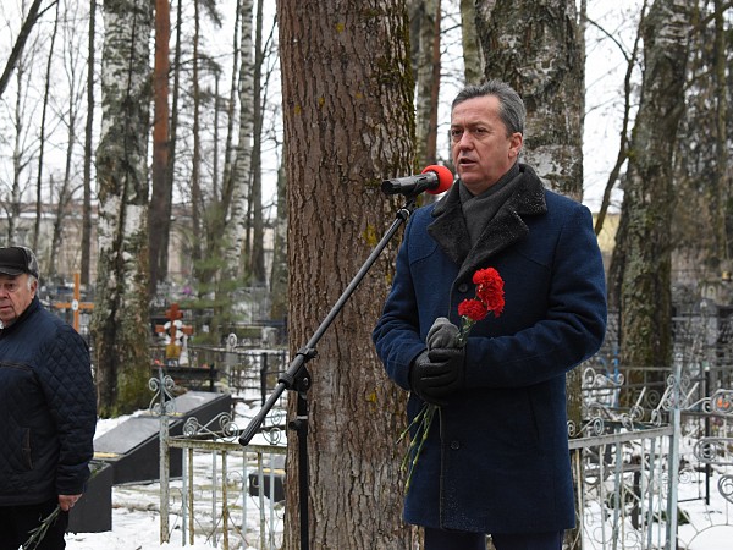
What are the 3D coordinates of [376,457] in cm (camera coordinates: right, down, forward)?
(4, 76, 427)

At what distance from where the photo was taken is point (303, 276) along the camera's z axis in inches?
171

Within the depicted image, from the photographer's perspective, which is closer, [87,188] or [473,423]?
[473,423]

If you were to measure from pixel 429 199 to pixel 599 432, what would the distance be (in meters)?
13.8

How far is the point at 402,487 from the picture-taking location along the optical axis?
4.29m

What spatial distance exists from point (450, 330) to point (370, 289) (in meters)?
1.70

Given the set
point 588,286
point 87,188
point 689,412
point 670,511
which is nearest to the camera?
point 588,286

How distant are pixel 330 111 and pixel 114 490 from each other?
535 cm

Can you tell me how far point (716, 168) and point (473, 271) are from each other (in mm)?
19828

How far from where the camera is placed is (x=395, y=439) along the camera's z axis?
4.31 meters

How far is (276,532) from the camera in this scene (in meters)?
7.15

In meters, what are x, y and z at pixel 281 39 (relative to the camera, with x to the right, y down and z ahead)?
(-0.37, -1.02, 4.43)

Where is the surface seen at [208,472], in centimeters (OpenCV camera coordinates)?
(-149, 186, 964)

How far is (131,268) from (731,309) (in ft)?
36.9

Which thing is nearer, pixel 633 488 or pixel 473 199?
pixel 473 199

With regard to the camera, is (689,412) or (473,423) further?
(689,412)

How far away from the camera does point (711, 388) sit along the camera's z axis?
1242 cm

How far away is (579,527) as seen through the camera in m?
5.45

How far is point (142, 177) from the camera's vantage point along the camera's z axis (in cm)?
1252

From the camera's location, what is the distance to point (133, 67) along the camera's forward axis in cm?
1266

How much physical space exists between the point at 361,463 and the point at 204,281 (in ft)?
52.2

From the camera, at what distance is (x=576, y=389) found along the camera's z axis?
20.6ft

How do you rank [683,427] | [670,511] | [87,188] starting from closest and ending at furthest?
[670,511], [683,427], [87,188]
